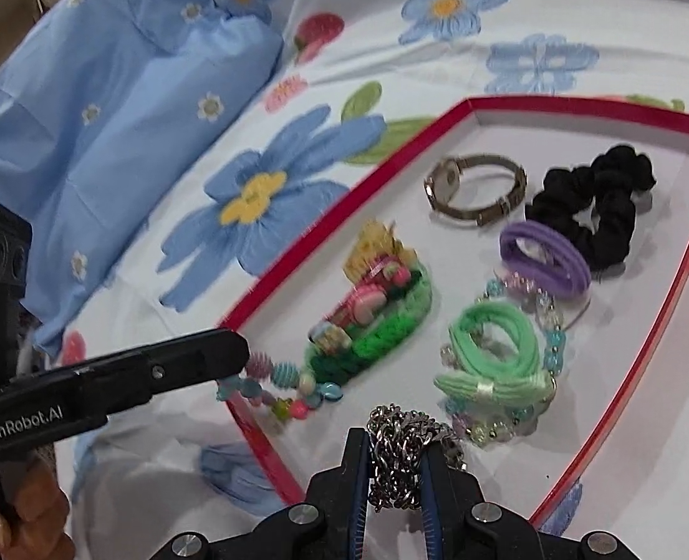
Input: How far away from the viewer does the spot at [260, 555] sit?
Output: 6.0 centimetres
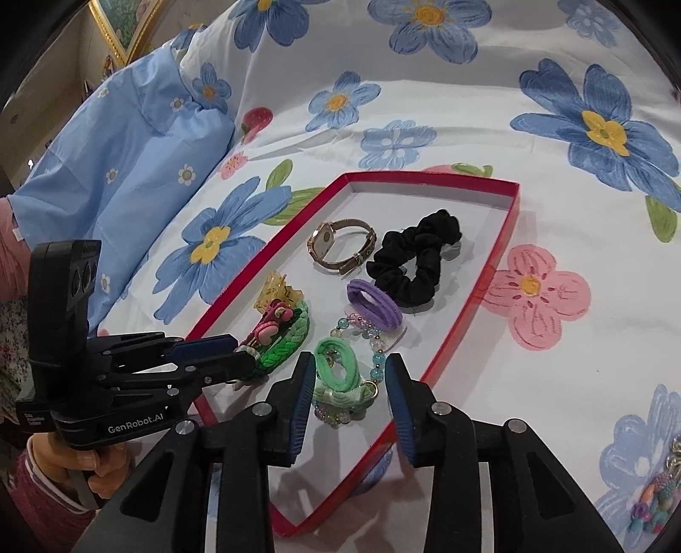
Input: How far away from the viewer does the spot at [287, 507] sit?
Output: 11.8 centimetres
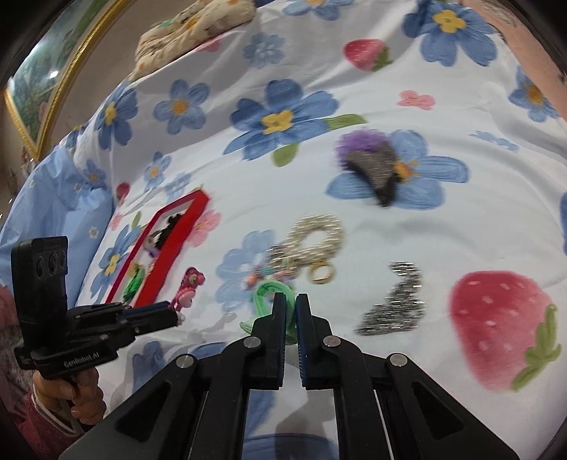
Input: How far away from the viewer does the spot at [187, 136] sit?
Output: 52.5 centimetres
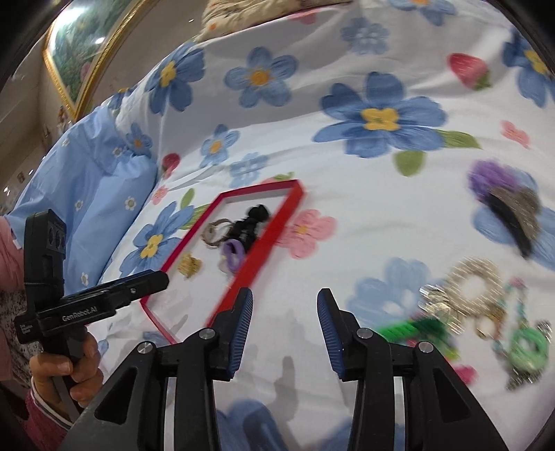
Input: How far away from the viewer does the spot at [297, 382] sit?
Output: 15.2 centimetres
